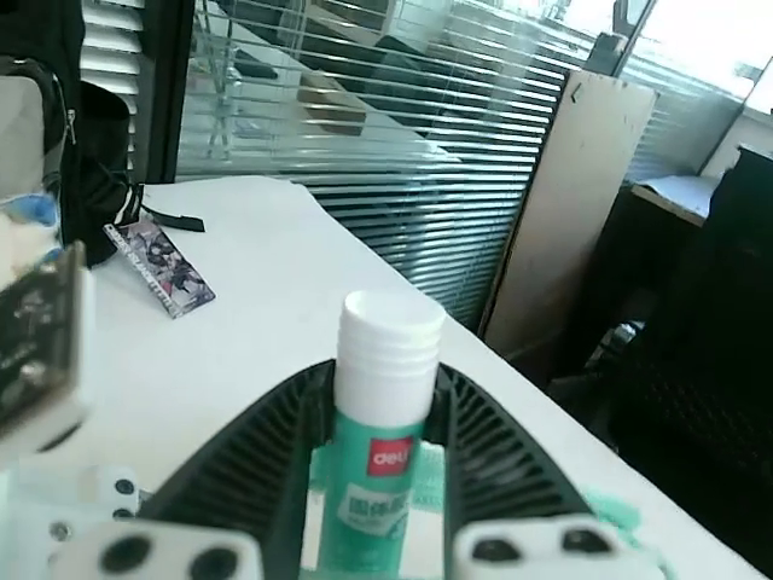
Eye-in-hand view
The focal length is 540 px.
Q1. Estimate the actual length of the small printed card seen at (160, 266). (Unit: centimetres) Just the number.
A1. 9.2

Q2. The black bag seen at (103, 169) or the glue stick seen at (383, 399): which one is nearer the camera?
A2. glue stick

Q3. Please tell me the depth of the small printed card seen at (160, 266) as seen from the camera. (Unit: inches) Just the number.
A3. 18.8

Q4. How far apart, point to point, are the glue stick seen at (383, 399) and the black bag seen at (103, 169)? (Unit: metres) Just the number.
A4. 0.407

